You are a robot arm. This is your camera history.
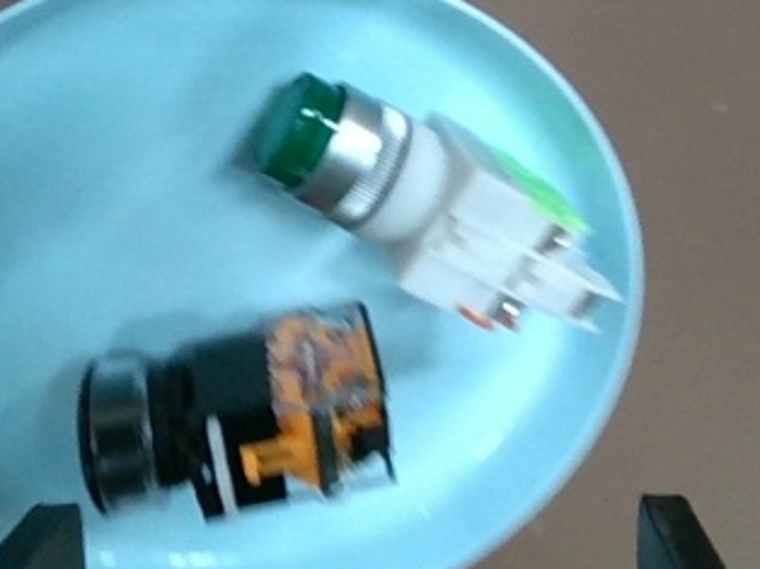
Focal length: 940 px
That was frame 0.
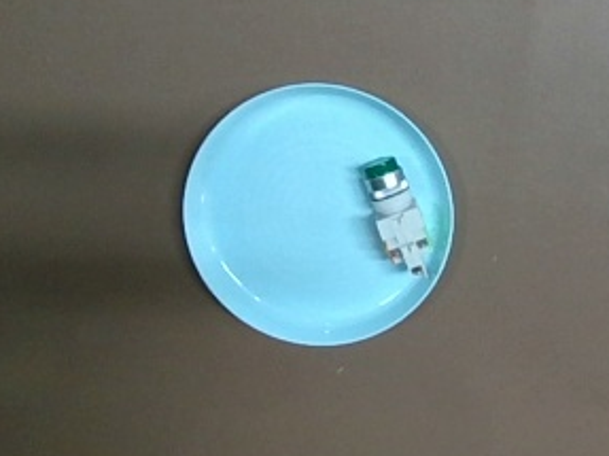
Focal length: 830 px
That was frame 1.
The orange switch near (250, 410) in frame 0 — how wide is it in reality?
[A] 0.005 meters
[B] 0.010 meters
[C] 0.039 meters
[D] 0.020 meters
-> C
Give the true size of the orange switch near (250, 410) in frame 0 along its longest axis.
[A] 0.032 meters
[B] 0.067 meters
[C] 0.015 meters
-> B
